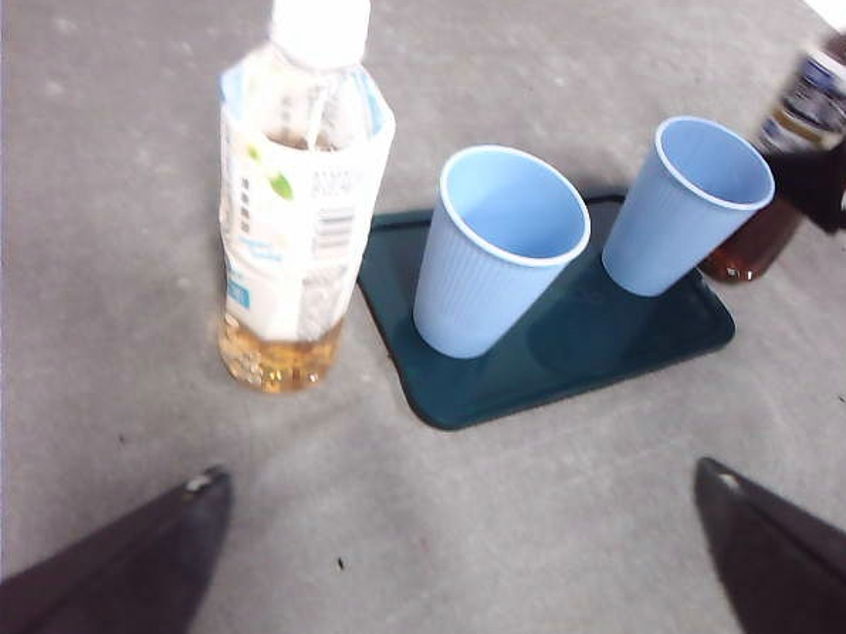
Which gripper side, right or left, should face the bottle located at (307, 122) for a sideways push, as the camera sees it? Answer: left
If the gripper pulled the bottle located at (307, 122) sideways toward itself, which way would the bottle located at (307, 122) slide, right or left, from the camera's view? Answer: right
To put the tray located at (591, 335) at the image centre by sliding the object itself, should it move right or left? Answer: left
